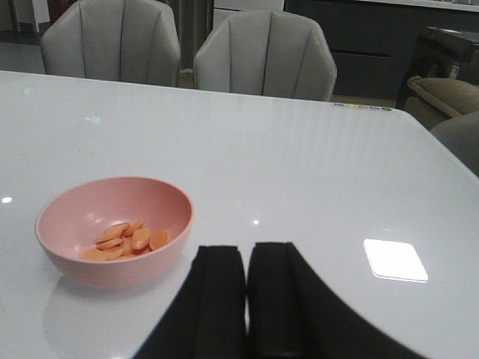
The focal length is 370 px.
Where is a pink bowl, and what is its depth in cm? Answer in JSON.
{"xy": [78, 215], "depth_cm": 37.0}
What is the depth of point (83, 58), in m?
1.34
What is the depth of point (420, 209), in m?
0.50
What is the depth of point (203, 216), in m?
0.44
